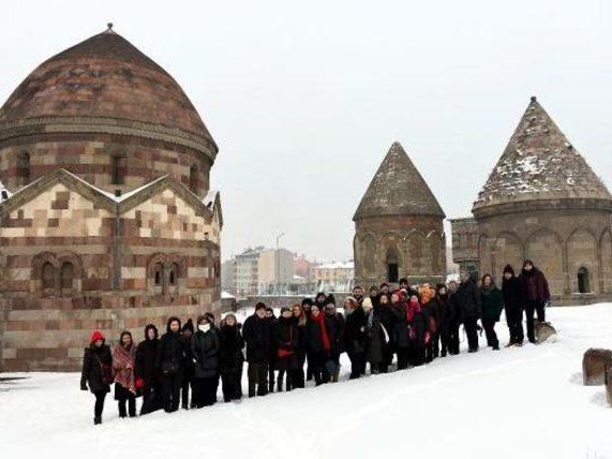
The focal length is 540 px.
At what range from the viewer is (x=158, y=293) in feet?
49.2

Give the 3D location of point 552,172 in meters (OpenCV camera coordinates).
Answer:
(9.64, -2.24, 21.00)

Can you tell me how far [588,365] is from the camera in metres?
7.22

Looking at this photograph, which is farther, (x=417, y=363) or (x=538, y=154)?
(x=538, y=154)

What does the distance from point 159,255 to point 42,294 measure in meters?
3.11

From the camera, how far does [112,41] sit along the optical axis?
57.6 ft

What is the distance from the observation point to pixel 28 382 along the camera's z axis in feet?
42.6

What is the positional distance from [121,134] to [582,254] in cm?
1692

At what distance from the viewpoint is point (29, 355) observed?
13707 mm

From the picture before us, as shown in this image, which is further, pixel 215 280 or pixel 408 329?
pixel 215 280

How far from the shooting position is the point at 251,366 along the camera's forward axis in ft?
29.9

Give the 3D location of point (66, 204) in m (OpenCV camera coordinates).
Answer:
(-6.42, -0.68, 14.36)

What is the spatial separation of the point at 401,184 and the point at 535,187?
1295 centimetres

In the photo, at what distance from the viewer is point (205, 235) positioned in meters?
16.6

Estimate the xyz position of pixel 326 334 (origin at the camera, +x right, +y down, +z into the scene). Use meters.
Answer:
(0.35, 1.81, 9.29)

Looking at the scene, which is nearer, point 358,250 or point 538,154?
point 538,154

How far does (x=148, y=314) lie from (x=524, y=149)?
16361 millimetres

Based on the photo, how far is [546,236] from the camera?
20499mm

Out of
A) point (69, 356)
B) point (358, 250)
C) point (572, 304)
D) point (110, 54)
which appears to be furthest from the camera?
point (358, 250)

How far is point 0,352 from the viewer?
1373 cm

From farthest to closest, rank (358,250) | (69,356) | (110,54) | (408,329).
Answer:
(358,250), (110,54), (69,356), (408,329)

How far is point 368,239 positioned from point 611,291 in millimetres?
14416

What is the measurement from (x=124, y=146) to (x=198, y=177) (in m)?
2.77
